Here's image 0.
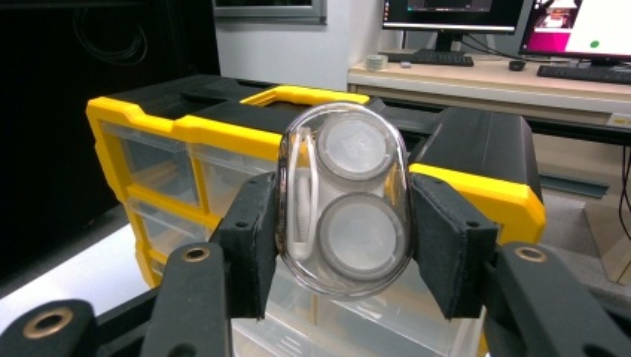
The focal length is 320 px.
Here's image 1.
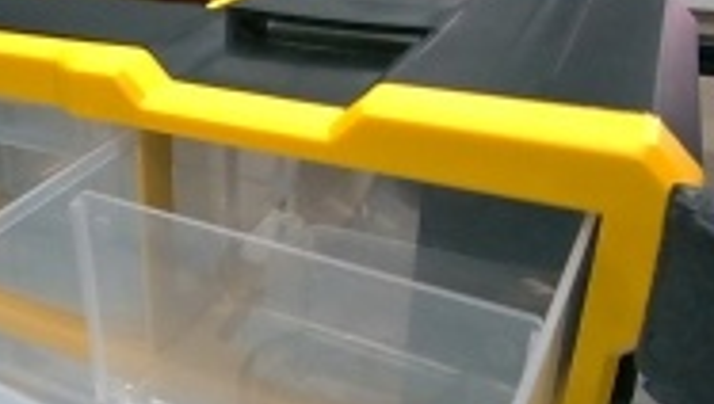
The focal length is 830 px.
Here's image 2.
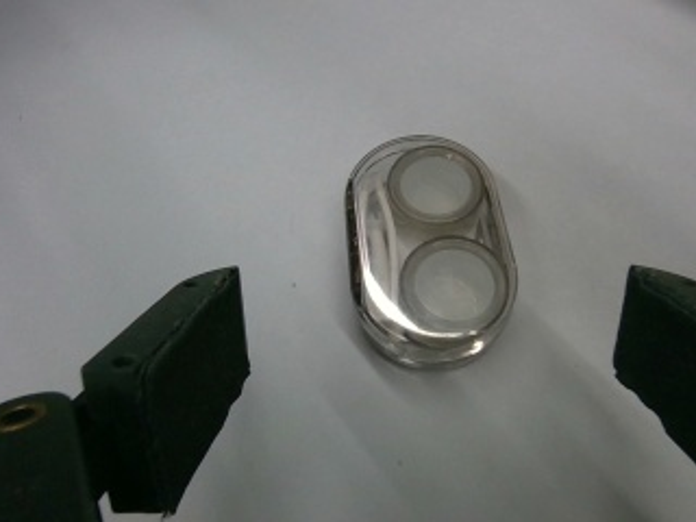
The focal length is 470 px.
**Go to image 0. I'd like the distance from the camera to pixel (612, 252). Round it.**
137cm

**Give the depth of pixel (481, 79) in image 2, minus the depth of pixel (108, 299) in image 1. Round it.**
-5cm

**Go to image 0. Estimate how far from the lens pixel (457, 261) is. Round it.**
7cm

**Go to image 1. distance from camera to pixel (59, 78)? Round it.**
22cm

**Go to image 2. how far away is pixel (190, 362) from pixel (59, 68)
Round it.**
17cm

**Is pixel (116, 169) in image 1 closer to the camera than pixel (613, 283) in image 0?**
yes

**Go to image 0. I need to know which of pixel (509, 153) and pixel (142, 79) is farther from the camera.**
pixel (142, 79)

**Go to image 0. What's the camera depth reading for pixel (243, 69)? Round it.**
156cm

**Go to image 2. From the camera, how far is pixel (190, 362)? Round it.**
7cm

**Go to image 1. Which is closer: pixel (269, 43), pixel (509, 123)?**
pixel (509, 123)

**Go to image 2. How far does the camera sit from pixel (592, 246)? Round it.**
13cm

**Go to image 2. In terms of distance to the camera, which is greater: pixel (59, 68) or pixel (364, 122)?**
pixel (59, 68)

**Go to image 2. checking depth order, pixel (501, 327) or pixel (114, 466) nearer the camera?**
pixel (114, 466)

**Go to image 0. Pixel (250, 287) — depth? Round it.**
7cm

